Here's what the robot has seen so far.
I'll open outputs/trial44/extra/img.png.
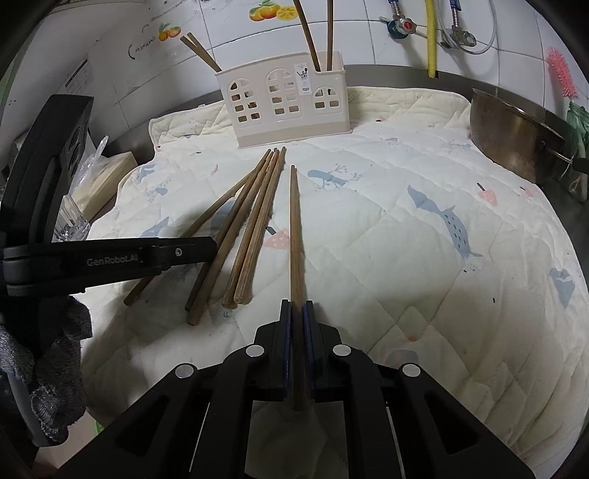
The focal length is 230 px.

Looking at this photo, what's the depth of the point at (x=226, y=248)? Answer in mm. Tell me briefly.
Somewhere near 176 mm.
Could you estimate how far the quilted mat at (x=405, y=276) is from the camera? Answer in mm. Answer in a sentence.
It's 130 mm away.
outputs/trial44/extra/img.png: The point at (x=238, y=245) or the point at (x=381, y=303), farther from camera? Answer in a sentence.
I think the point at (x=238, y=245).
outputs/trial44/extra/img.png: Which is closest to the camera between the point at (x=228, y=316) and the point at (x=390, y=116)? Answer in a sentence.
The point at (x=228, y=316) is the nearer one.
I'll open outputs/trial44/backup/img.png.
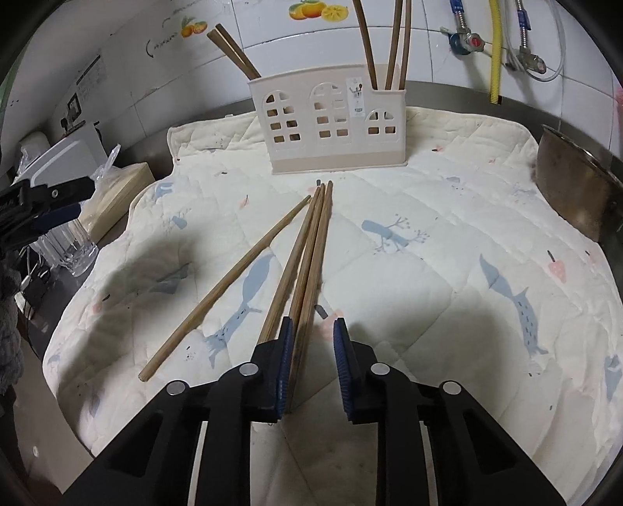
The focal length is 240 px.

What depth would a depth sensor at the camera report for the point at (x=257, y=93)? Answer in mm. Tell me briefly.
238 mm from the camera.
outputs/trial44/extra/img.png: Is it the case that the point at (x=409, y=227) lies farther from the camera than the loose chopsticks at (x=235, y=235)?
No
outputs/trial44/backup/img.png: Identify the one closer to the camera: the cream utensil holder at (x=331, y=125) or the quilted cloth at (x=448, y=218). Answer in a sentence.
It looks like the quilted cloth is nearer.
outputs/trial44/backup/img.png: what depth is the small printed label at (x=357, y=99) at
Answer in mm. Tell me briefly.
Looks like 230 mm.
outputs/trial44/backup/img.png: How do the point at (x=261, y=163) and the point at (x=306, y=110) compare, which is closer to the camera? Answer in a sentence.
The closer one is the point at (x=306, y=110).
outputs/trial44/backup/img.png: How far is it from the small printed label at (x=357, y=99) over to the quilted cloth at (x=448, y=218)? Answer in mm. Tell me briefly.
~171 mm
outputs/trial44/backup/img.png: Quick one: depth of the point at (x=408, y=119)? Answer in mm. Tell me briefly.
Estimated at 320 mm.
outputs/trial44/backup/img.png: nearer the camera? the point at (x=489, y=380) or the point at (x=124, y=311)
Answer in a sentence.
The point at (x=489, y=380) is nearer the lens.
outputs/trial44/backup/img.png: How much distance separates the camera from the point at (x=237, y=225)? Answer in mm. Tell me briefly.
Close to 250 mm.
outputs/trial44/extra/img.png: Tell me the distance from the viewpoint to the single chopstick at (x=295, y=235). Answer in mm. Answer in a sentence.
I'd say 169 mm.
